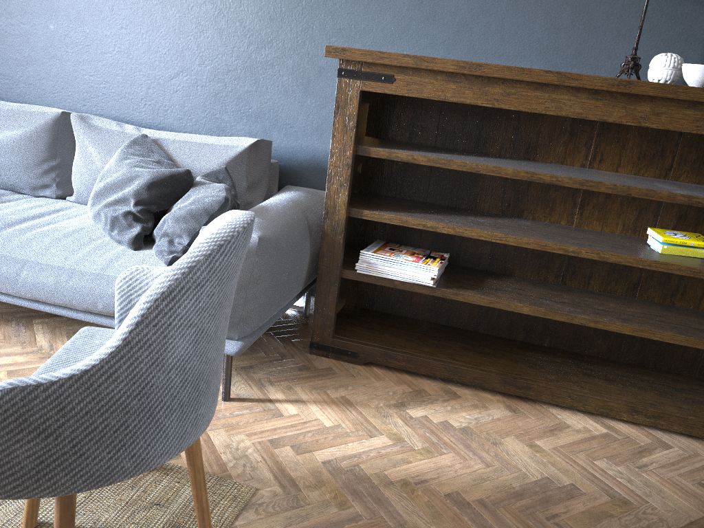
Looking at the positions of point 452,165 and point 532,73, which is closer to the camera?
point 532,73

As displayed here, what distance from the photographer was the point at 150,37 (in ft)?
8.89

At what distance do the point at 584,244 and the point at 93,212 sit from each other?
1777 mm

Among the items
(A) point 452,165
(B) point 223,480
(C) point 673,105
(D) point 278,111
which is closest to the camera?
(B) point 223,480

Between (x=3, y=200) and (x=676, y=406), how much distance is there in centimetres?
277

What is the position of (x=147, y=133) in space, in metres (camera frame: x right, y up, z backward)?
(-0.86, 0.59, -2.55)

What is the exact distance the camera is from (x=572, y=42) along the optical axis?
2.28m

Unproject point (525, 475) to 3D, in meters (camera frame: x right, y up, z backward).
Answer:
(0.53, -0.61, -1.85)

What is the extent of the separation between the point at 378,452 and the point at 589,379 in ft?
3.13

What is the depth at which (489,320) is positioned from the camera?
2.62 metres

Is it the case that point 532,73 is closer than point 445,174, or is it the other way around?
point 532,73

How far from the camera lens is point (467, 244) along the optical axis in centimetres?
255

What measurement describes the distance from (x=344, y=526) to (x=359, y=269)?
1.02m

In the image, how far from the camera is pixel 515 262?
8.26 feet

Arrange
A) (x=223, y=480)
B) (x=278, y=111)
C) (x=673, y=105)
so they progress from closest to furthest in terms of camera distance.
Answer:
1. (x=223, y=480)
2. (x=673, y=105)
3. (x=278, y=111)

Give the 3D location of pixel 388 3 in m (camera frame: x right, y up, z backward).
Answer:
(0.14, 1.07, -2.41)

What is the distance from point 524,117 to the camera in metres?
2.35

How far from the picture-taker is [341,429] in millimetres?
1973

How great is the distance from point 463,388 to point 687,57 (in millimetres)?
1451

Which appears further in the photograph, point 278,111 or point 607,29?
point 278,111

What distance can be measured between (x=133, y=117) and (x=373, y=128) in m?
1.16

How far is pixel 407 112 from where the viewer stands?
2462 mm

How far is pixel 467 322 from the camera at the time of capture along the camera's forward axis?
264 cm
